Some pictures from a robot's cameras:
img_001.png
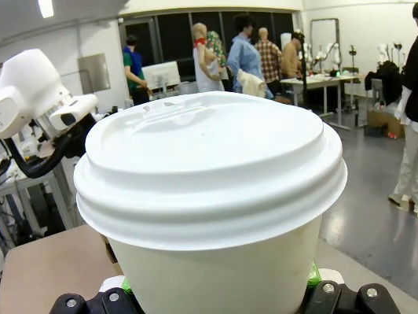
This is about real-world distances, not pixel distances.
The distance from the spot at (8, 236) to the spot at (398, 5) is 7.32 m.
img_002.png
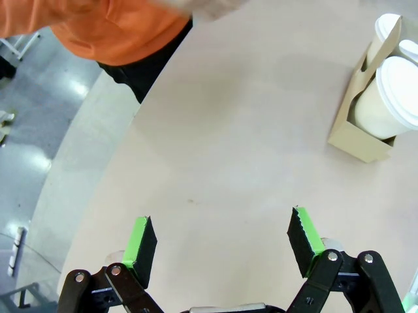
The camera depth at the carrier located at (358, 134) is 0.28 m.
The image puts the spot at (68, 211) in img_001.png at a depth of 2.11 m.
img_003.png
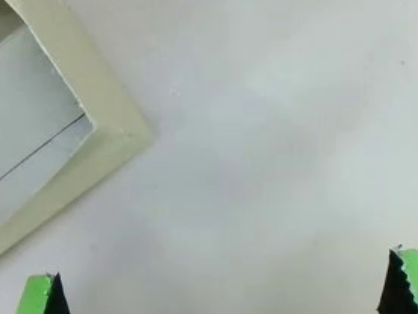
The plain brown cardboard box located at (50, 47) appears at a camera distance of 0.17 m.
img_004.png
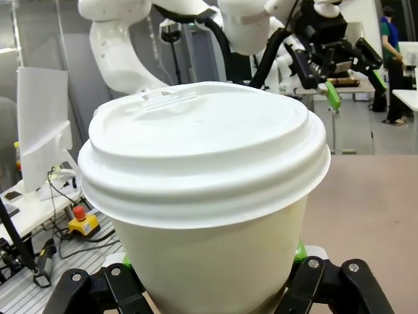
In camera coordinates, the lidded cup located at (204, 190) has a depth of 0.06 m.
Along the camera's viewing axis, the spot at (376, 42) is 4.74 m out.
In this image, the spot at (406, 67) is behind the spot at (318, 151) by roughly 3.37 m.
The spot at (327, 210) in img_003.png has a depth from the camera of 0.24 m.
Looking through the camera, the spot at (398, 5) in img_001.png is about 4.49 m away.
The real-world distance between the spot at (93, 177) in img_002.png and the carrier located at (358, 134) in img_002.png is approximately 1.54 m.
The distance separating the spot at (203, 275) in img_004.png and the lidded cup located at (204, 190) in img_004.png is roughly 0.03 m.
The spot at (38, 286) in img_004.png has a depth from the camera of 0.56 m.
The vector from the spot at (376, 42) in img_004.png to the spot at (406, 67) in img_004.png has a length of 1.71 m.
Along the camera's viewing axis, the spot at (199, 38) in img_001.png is 3.10 m out.
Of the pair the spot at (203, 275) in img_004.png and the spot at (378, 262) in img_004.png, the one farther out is the spot at (378, 262) in img_004.png.
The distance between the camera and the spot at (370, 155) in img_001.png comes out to 3.28 m.
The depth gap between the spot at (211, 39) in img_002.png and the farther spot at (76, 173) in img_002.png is 1.05 m.
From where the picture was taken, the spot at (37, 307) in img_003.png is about 0.12 m away.
